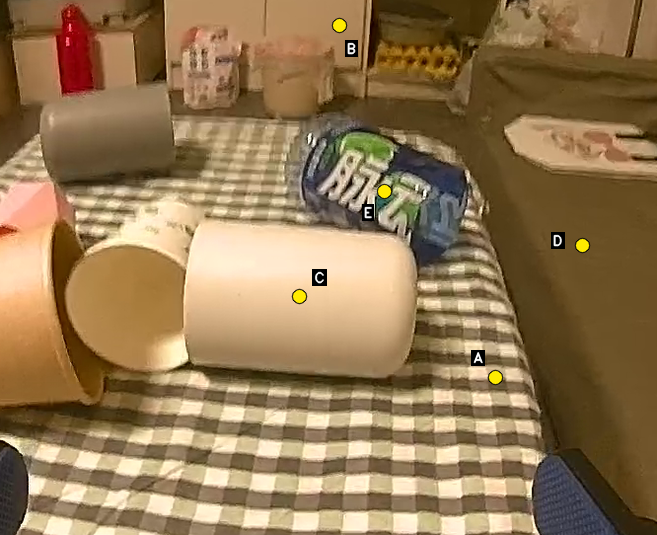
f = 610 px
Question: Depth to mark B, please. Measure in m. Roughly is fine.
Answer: Around 1.91 m.

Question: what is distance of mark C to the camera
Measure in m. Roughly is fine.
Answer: Around 0.26 m.

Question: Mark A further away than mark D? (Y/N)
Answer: N.

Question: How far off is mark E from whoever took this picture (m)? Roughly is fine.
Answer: Around 0.35 m.

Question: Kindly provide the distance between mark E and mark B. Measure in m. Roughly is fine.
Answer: Around 1.74 m.

